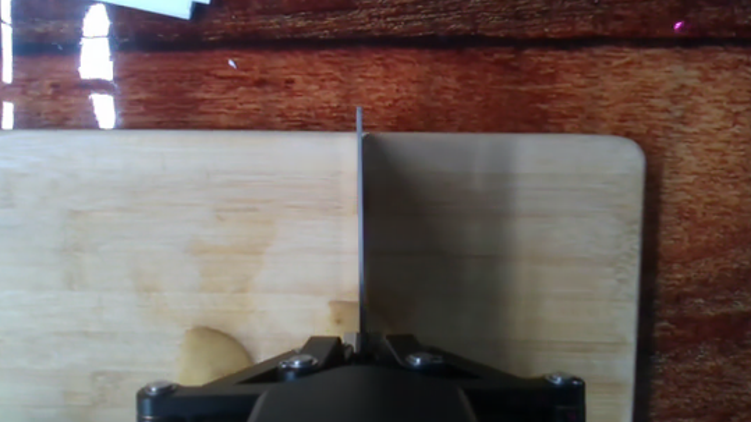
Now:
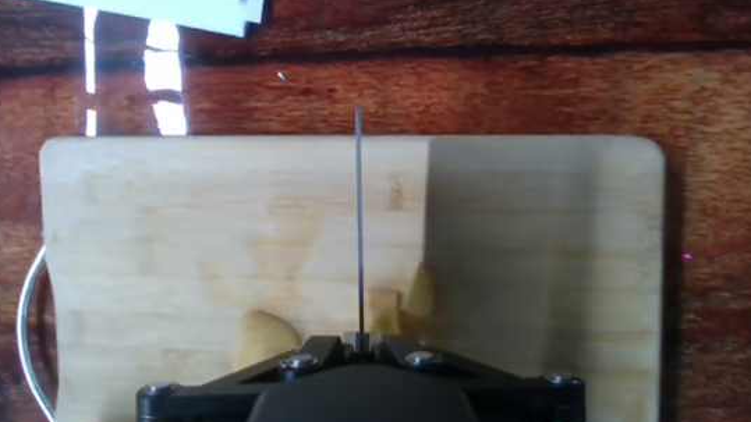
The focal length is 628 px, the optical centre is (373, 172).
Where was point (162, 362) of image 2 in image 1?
[90, 386]
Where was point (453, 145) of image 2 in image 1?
[423, 143]
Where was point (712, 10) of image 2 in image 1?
[692, 5]
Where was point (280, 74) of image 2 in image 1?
[231, 62]
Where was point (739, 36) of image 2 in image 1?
[718, 34]
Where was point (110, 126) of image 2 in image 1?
[31, 118]
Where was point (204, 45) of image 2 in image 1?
[142, 27]
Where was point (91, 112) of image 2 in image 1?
[8, 101]
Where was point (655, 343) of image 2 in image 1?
[632, 353]
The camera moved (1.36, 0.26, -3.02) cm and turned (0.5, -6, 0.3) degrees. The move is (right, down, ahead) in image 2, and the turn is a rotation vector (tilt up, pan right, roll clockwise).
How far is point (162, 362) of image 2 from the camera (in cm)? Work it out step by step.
In image 1: (90, 386)
Lens distortion: small
Corrected for the turn = (90, 386) rotated by (-0.5, 6, -0.3) degrees = (166, 385)
Shift in y = 385 - 362 = 23 px
Pixels from centre = 385 - 172 = 213 px
Depth = (focal length * move down - pixels from centre * move ahead) / shift = (628 * 0.26 - 213 * (-3.02)) / 23 = (163.28 - (-643.26)) / 23 = 806.54 / 23 = 35.1 cm
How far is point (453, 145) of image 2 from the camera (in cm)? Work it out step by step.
In image 1: (423, 143)
Lens distortion: small
Corrected for the turn = (423, 143) rotated by (-0.5, 6, -0.3) degrees = (490, 148)
Shift in x = 490 - 453 = 37 px
Pixels from centre = 490 - 373 = 117 px
Depth = (focal length * move right - pixels from centre * move ahead) / shift = (628 * 1.36 - 117 * (-3.02)) / 37 = (854.08 - (-353.34)) / 37 = 1207.42 / 37 = 32.6 cm
